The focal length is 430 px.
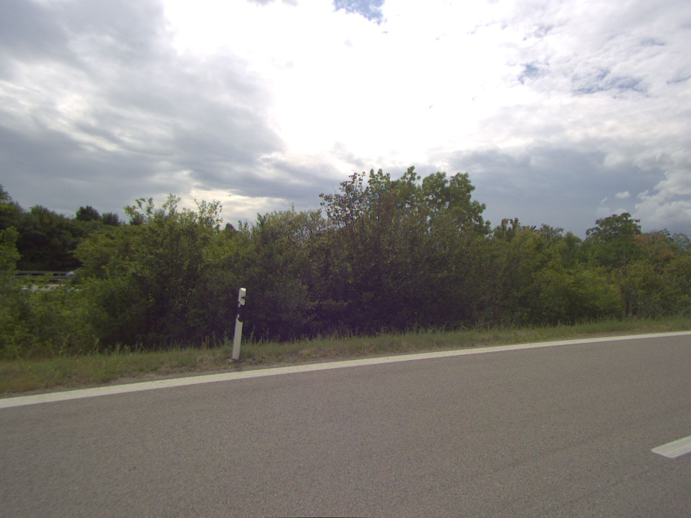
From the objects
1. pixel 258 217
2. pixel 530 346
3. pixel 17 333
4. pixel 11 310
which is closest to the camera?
pixel 530 346

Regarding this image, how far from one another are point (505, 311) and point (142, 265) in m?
13.2

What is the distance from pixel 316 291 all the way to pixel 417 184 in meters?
13.5

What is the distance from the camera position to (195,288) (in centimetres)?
1167

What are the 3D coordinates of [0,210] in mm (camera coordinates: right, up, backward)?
(-43477, 5925, -51458)

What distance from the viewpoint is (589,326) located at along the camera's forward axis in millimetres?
10393

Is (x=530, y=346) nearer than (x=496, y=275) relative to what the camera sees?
Yes

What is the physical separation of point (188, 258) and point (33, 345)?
14.2 feet

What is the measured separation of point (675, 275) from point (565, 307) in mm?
11777

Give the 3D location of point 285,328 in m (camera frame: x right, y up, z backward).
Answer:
(-1.67, -1.86, -11.67)

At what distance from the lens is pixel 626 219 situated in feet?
226

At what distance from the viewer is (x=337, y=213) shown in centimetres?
1366

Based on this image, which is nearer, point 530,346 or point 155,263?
point 530,346

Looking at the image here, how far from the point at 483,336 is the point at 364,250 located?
5.43 m

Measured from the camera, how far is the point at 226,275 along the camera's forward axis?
10.8m

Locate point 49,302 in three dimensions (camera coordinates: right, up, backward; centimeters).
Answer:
(-751, -107, -1040)

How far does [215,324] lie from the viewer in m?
11.7

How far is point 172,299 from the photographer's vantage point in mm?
11755

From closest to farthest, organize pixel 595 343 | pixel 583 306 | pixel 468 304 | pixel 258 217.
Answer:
pixel 595 343, pixel 468 304, pixel 258 217, pixel 583 306

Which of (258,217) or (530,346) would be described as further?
(258,217)

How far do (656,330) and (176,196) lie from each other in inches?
543

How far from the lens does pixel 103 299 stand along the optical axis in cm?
1072

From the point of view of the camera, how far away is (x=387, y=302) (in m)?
13.6
